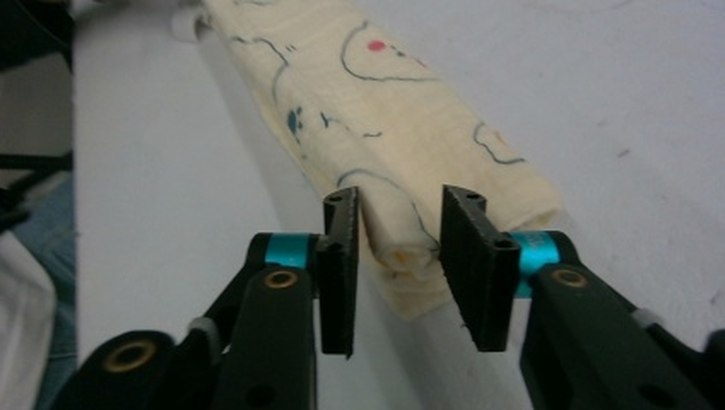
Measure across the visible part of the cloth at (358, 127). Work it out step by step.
True size ≈ 6.7 cm
Endpoints: (301, 167), (435, 76)
Size in pixels = √((435 − 301)² + (167 − 76)²) = 162 px
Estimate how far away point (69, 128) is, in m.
1.54
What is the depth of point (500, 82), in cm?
16.1
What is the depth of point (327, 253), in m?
0.07
